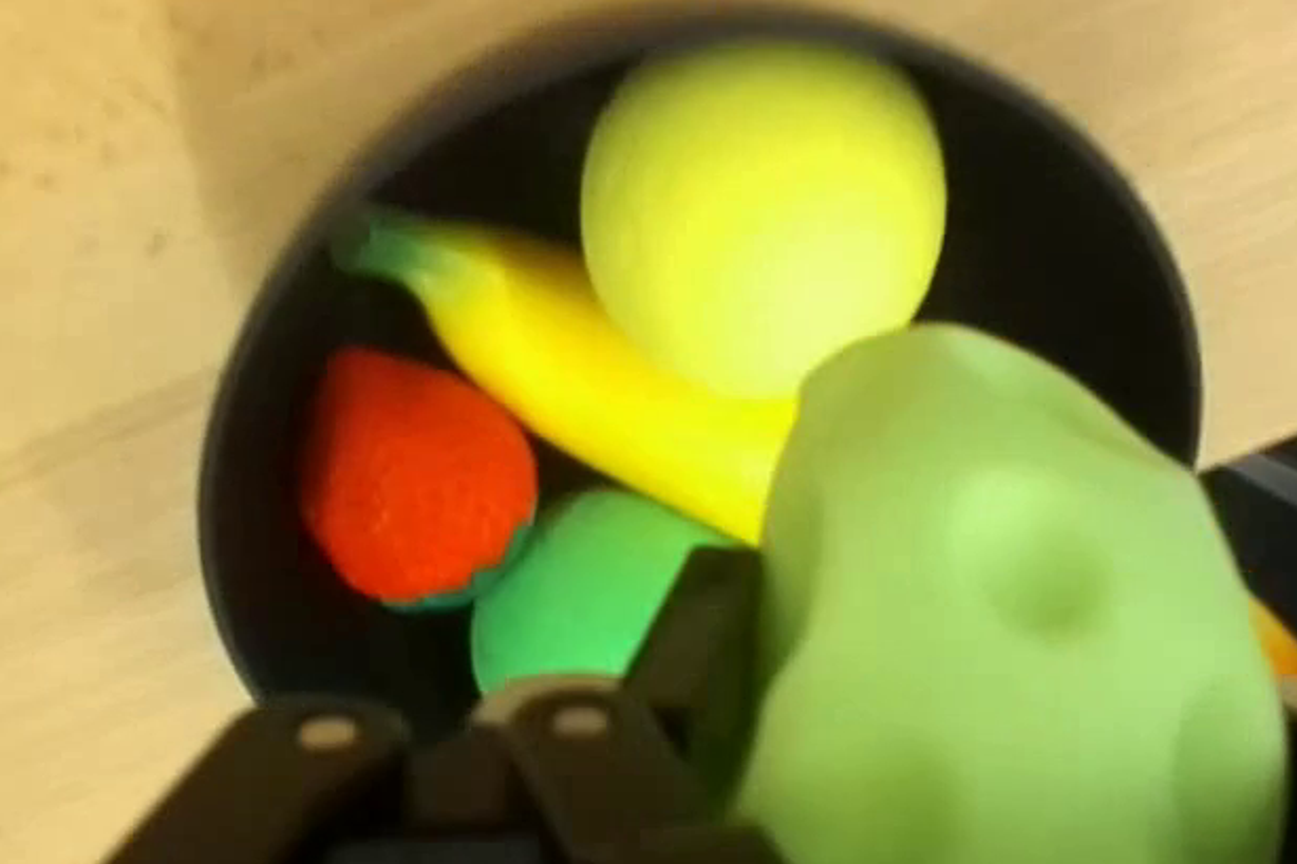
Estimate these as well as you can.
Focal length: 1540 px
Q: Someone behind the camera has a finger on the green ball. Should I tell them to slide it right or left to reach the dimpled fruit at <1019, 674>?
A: right
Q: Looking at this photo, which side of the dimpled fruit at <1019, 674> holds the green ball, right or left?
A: left
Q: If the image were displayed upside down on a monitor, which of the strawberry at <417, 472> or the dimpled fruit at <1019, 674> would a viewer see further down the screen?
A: the strawberry
